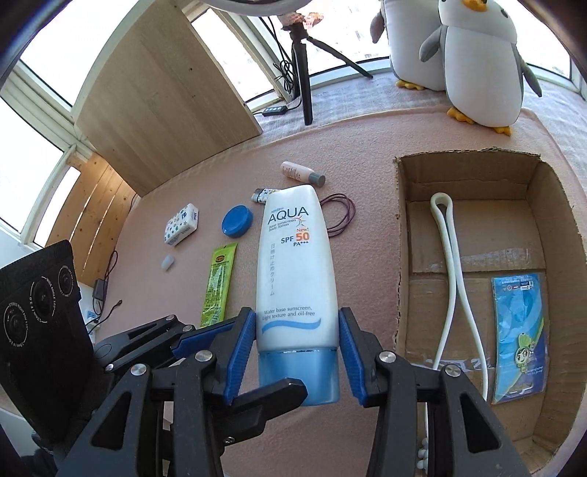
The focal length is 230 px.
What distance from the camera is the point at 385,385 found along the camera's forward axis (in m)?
0.065

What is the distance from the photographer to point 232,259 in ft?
0.974

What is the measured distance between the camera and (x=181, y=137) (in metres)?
0.445

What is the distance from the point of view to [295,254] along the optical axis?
0.411 ft

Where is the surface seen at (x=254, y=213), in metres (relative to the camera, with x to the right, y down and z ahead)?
(-0.059, -0.059, 0.322)

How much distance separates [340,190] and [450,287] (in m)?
0.172

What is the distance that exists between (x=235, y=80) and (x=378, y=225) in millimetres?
510

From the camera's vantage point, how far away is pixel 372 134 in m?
0.280

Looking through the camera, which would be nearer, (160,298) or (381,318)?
(381,318)

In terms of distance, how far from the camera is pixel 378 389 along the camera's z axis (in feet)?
0.210

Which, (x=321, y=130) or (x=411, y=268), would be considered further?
(x=321, y=130)

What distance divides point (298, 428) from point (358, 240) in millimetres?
204

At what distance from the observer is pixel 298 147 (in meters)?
0.342

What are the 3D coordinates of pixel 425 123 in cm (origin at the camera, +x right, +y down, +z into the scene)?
(18.8, -18.8, 24.5)

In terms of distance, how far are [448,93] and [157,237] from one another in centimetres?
62.4

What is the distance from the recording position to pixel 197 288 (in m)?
0.318

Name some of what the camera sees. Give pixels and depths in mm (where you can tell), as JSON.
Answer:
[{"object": "white printed tissue pack", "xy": [182, 224], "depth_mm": 363}, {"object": "long white looped cord", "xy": [451, 257]}, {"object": "open brown cardboard box", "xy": [400, 257], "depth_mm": 137}, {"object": "blue cap", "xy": [237, 221], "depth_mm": 314}]

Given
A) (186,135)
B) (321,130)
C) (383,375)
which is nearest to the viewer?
(383,375)
